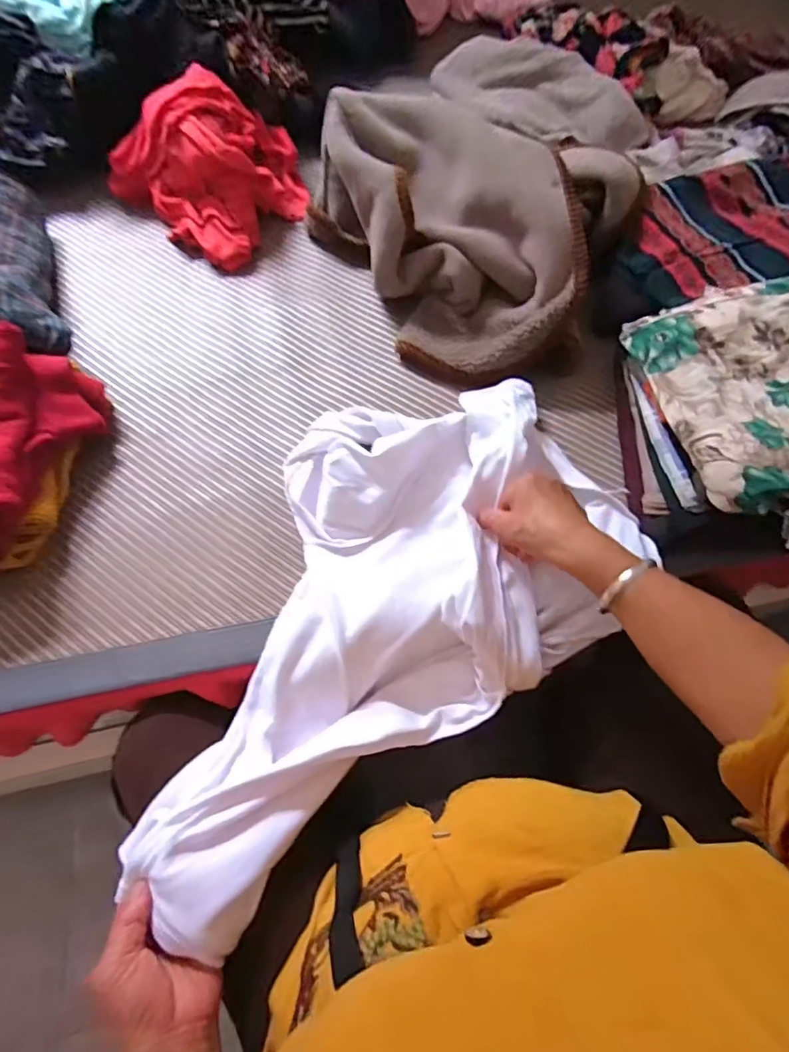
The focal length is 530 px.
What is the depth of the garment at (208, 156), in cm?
74.6
